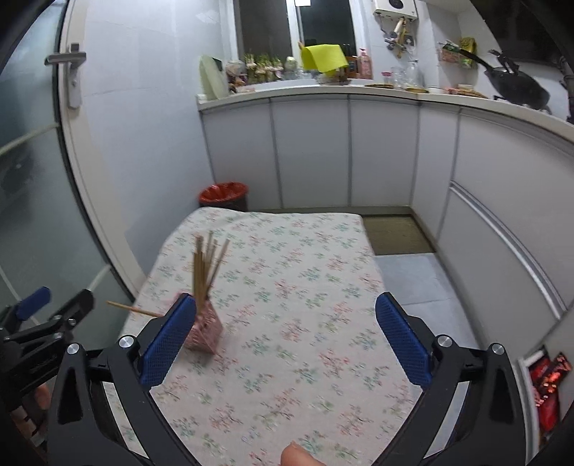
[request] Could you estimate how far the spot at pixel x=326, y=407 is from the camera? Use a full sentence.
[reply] Seen from the camera, the spot at pixel x=326, y=407 lies at a depth of 26.2 cm.
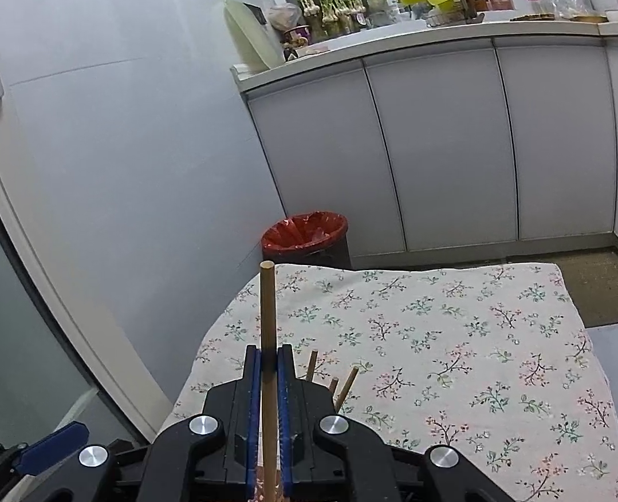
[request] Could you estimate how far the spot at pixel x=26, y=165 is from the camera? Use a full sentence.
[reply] Seen from the camera, the spot at pixel x=26, y=165 lies at a depth of 31.0 cm.
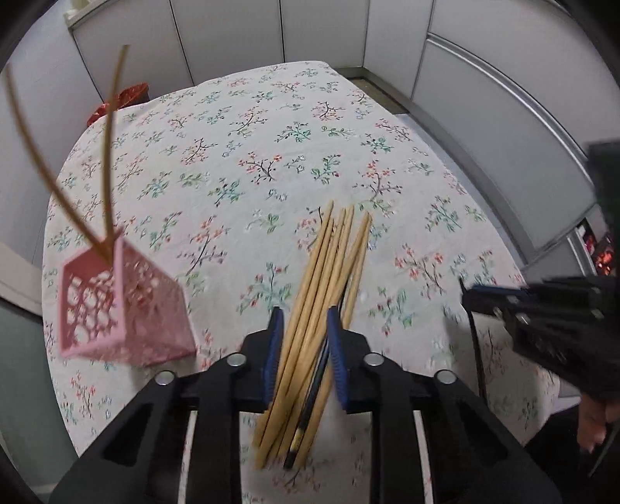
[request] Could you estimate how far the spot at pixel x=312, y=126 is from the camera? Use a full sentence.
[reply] Seen from the camera, the spot at pixel x=312, y=126 lies at a depth of 29.8 cm.
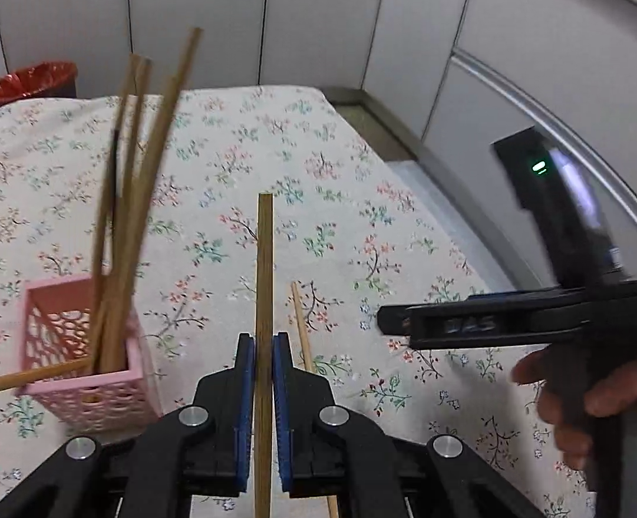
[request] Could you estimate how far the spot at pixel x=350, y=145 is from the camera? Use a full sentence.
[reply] Seen from the camera, the spot at pixel x=350, y=145 lies at a depth of 51.1 cm.
